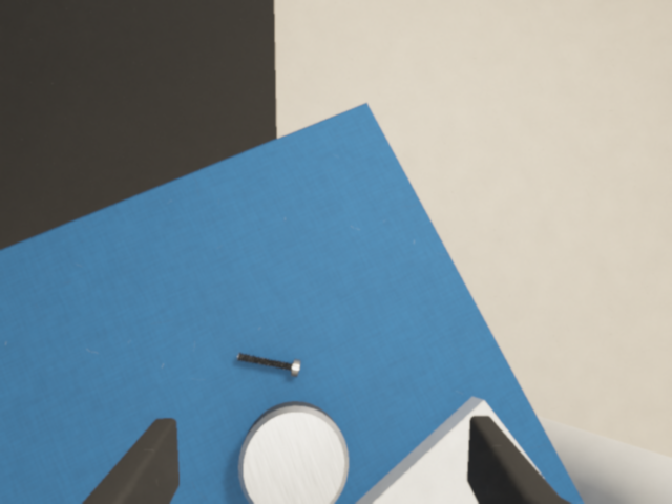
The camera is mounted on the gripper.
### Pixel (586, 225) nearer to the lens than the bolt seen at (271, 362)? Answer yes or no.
no

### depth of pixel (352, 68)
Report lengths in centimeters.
approximately 136.6 centimeters

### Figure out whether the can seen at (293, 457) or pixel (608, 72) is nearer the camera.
the can seen at (293, 457)

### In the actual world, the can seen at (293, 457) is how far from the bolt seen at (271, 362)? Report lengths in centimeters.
approximately 7.6 centimeters

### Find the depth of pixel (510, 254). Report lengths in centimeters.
approximately 131.0 centimeters

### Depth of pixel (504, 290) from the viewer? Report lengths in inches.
approximately 50.6 inches

